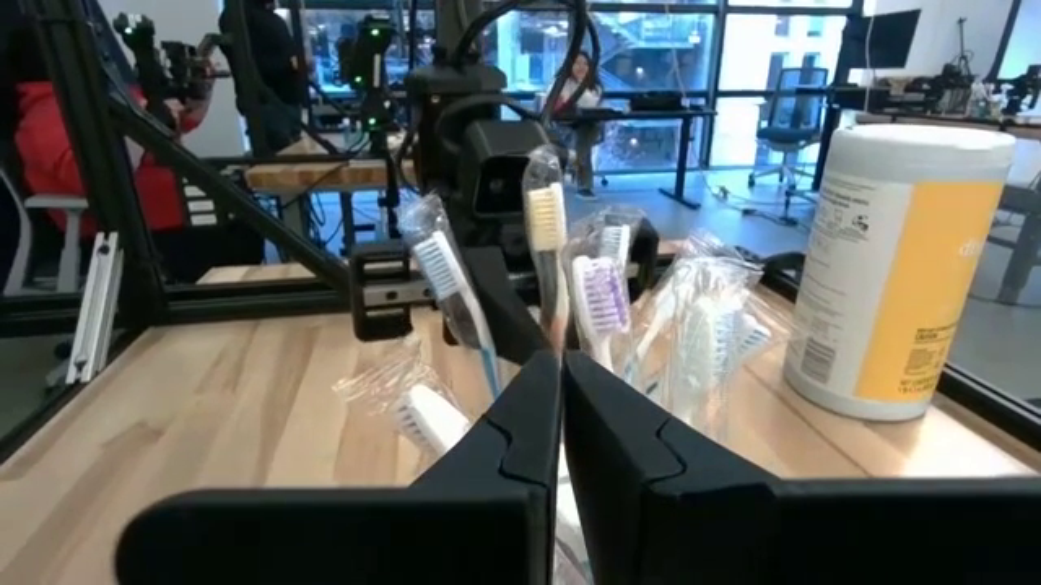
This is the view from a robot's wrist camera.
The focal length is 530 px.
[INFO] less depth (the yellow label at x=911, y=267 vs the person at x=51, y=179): The yellow label.
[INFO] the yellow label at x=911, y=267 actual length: 162mm.
